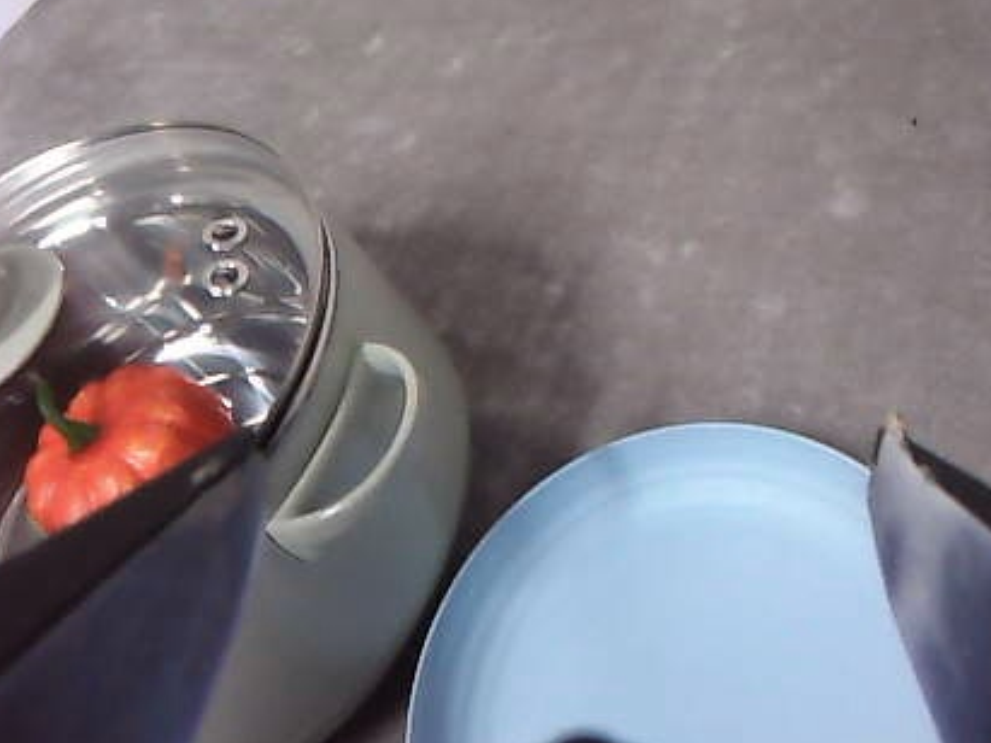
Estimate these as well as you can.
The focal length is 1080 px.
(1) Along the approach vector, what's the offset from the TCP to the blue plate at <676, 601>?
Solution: 21.4 centimeters
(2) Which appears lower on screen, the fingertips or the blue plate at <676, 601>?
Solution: the blue plate at <676, 601>
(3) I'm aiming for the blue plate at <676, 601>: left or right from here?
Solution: right
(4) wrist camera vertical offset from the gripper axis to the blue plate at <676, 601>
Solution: down by 19.6 centimeters
